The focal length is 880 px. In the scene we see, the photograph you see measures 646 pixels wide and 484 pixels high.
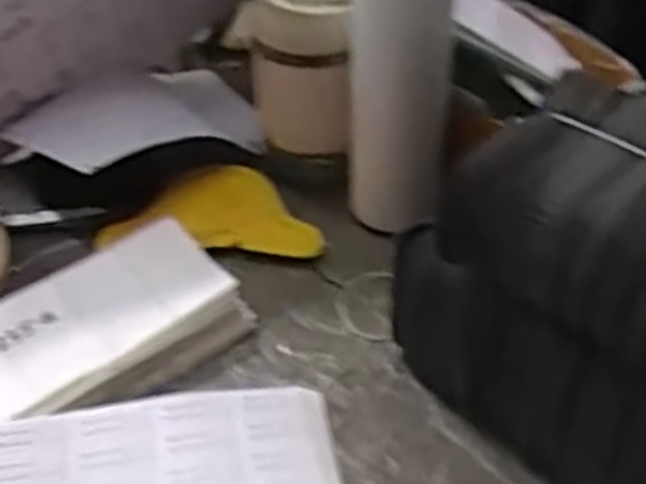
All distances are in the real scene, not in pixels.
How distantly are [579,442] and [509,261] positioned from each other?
107 mm

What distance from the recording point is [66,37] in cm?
65.0

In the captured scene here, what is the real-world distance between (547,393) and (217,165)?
0.31 meters

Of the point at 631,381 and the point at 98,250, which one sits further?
the point at 98,250

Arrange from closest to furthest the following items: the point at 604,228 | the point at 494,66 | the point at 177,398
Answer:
the point at 604,228 < the point at 177,398 < the point at 494,66

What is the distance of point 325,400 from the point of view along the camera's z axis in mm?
533

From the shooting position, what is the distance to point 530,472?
1.621ft

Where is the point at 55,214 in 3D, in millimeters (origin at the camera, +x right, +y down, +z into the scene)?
(-185, -20, 642)

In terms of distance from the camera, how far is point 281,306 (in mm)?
586

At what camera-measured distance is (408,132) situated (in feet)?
2.00

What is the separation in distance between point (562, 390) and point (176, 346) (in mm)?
228

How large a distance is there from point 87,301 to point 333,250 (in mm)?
169

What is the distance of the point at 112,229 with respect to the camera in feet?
2.02

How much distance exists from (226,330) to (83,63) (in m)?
0.25

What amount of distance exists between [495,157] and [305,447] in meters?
0.19

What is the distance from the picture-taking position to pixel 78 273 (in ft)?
1.89

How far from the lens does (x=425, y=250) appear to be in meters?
0.48

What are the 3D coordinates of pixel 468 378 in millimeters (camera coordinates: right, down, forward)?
(84, 78, 511)

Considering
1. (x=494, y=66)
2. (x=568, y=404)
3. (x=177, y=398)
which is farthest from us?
(x=494, y=66)

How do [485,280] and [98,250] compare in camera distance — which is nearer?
[485,280]

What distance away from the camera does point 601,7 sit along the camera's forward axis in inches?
29.04

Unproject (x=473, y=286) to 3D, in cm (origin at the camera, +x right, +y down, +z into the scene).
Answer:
(8.1, 2.4, 47.1)
